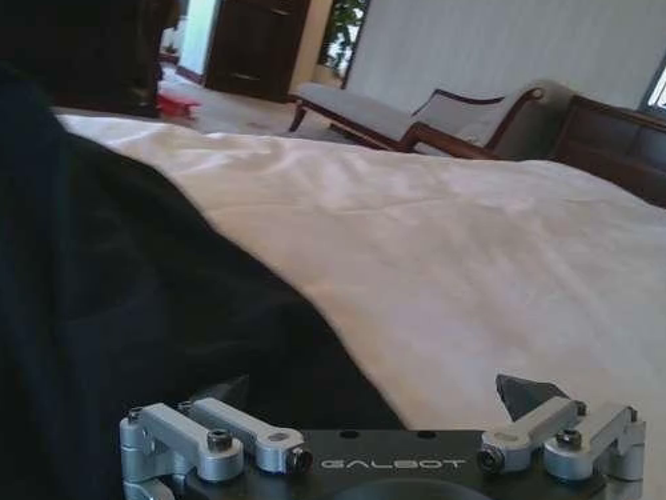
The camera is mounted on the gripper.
> Estimate depth: the black fabric at (76, 302). A rough figure will do.
Around 23 centimetres.
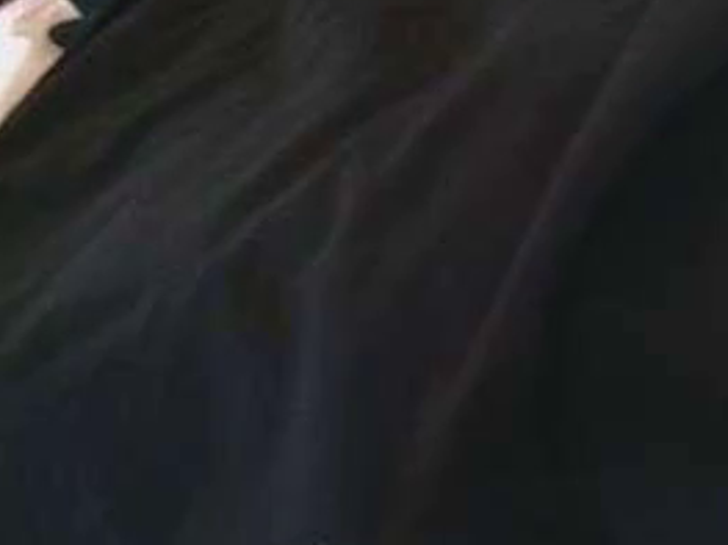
> Estimate depth: the point at (571, 289). A rough figure will do.
Around 23 centimetres.
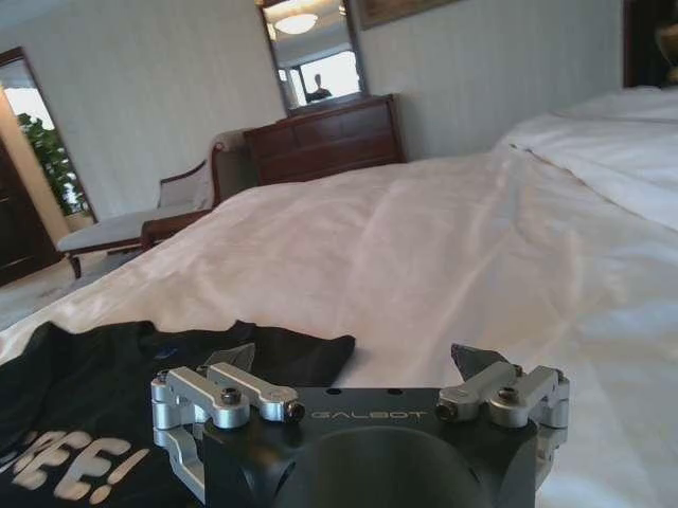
> Estimate depth: the shirt at (94, 409). A rough figure will do.
Around 42 centimetres.
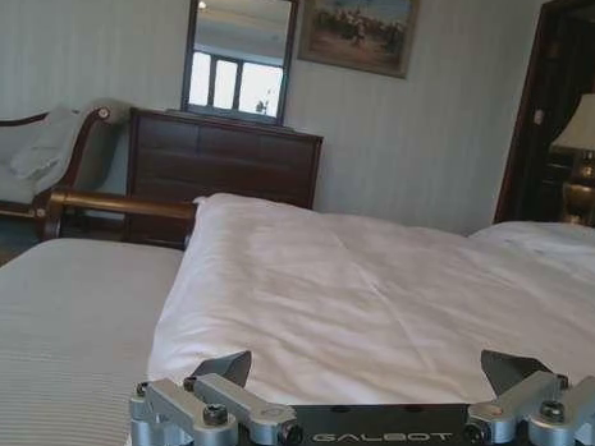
> Estimate depth: the point at (255, 86). A rough figure will do.
Around 354 centimetres.
